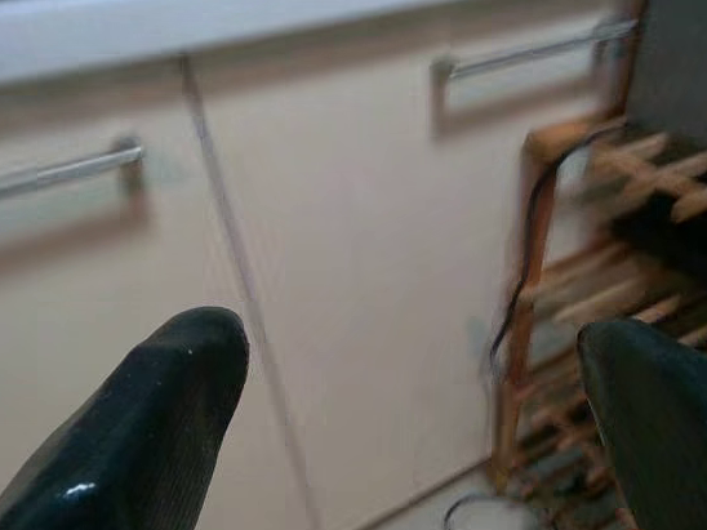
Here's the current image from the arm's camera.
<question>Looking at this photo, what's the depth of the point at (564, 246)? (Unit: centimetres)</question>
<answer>Roughly 58.1 cm</answer>
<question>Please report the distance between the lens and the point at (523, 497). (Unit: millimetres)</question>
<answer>Roughly 833 mm</answer>
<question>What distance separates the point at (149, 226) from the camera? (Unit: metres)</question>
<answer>Roughly 0.369 m</answer>
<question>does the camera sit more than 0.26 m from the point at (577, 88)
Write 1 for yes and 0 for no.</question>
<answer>1</answer>
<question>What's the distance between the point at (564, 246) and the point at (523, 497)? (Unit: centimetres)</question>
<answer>Roughly 47.4 cm</answer>
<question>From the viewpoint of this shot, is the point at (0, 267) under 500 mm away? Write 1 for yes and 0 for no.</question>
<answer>1</answer>
